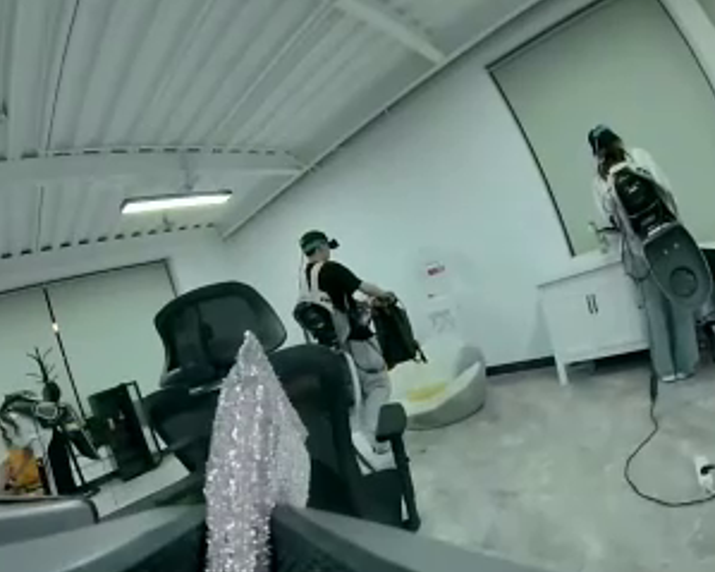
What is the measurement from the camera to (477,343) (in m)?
3.40

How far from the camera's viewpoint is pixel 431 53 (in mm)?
2931

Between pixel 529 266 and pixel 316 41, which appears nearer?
pixel 316 41

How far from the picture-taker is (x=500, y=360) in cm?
329.6

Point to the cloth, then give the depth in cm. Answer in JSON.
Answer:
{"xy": [247, 520], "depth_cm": 8.4}

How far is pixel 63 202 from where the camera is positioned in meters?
2.68

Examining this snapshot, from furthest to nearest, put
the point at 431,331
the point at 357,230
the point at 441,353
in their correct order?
the point at 357,230
the point at 431,331
the point at 441,353

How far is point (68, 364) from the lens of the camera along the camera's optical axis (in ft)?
10.36

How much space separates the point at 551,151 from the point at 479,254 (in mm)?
1048

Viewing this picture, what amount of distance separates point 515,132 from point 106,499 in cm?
504.9

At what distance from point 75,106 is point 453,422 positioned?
11.300 ft

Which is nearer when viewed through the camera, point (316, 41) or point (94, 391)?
point (316, 41)

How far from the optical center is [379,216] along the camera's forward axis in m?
3.83

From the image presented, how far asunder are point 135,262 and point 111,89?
260.3 cm

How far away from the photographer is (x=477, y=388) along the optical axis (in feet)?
8.81

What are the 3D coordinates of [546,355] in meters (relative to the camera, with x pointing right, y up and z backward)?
(1.640, -0.551, -3.081)

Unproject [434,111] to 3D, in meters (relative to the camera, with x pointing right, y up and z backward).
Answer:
(0.762, 1.622, -3.385)

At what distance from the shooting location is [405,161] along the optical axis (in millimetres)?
3611
